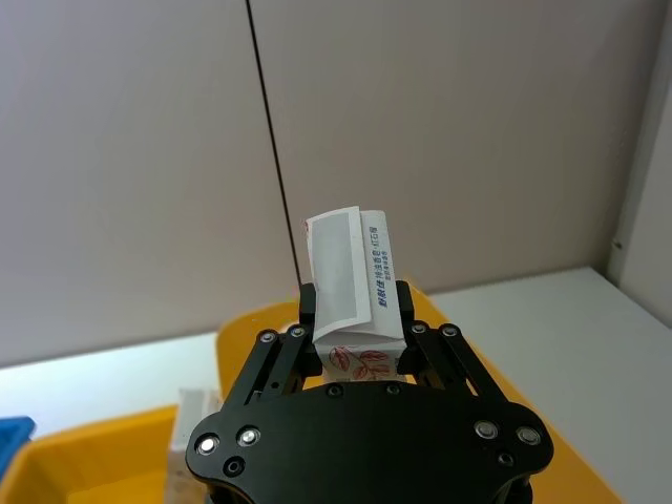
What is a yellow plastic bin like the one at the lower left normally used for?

Holding or sorting items

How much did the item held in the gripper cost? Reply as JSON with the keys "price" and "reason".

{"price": null, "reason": "The photo can't show what the item cost."}

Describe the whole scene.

A black robotic gripper holds up a small white package with printed text and a red leaf-like design. Behind it are yellow-orange bins on a white surface, with part of something blue at the left edge. A plain, pale wall with a dark line running down it fills the background.

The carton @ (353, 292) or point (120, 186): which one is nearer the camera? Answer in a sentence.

Looking at the carton @ (353, 292) and point (120, 186), what sits nearer the lens is the carton @ (353, 292).

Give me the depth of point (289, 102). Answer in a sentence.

The image puts point (289, 102) at a depth of 39.5 cm.

